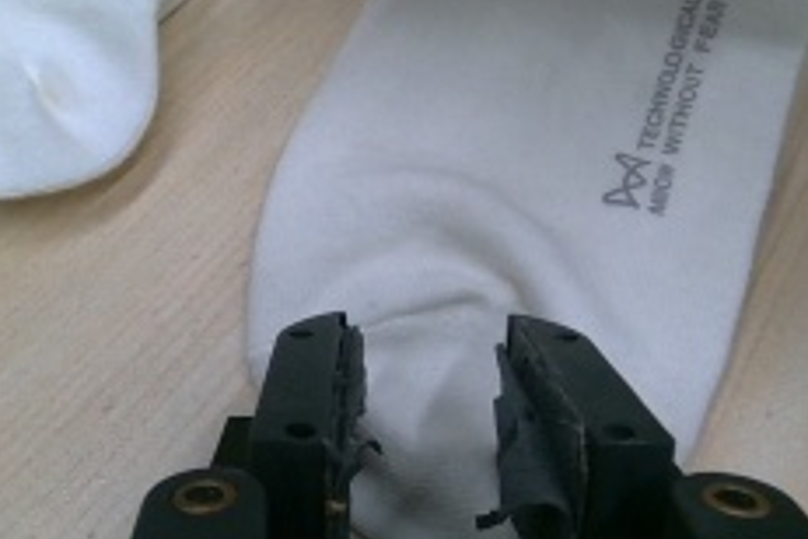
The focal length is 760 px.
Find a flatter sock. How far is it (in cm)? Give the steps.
Pixel: (526, 169)
Edge pixels: (287, 154), (747, 276)
Size in pixels = sqrt((747 - 287)^2 + (276 - 154)^2) = 476 px
True size ≈ 7.8 cm
Depth = focal length * true size / size in pixels = 760 * 7.8 / 476 = 12.5 cm
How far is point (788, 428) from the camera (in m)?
0.117
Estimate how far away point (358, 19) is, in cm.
15.7
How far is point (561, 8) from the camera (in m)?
0.145
